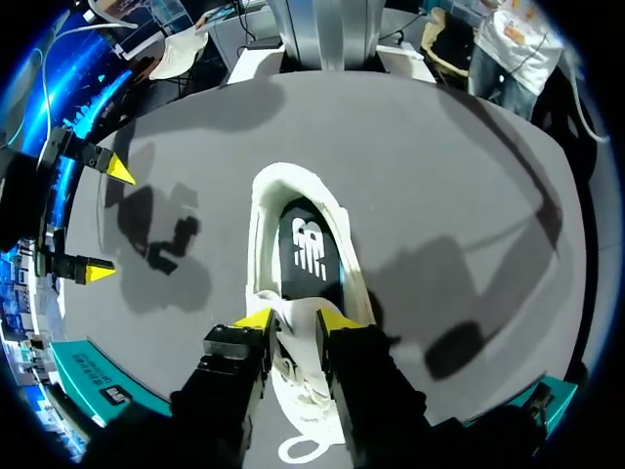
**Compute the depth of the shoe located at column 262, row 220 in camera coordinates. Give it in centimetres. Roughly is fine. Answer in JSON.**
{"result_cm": 16}

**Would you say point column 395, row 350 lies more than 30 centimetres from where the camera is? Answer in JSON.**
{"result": false}

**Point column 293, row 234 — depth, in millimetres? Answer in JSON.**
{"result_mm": 194}

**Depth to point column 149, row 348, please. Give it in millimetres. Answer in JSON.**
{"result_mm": 230}

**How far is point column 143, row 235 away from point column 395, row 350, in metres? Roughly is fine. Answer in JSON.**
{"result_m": 0.41}

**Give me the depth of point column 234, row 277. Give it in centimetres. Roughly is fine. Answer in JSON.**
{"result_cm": 24}

